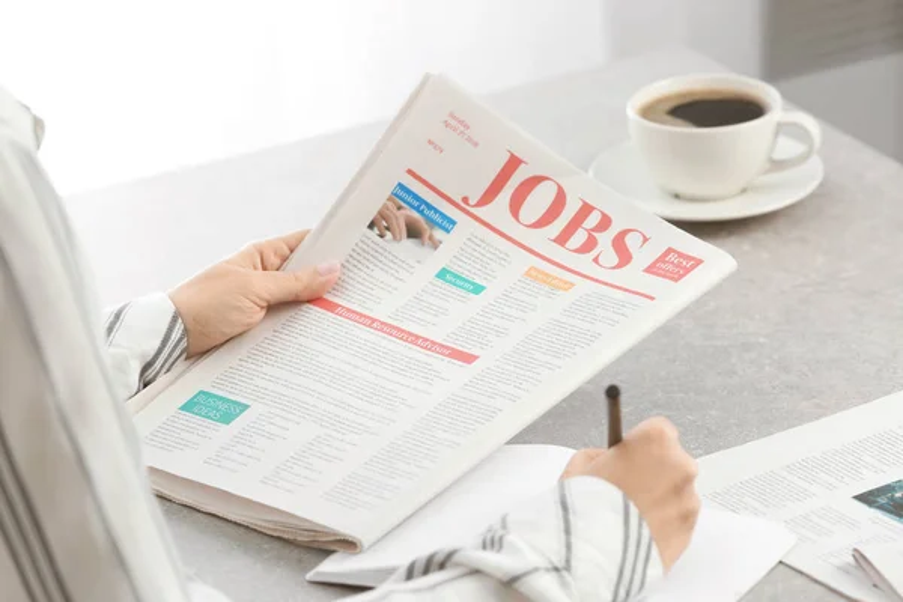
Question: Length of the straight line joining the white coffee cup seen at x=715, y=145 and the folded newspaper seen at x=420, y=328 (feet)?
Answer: 1.0 ft.

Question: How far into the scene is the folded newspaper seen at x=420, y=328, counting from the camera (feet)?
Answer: 4.2 ft.

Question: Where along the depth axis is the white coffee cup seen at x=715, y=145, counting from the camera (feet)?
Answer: 4.8 ft.

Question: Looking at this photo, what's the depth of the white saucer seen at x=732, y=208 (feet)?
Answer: 4.8 ft.

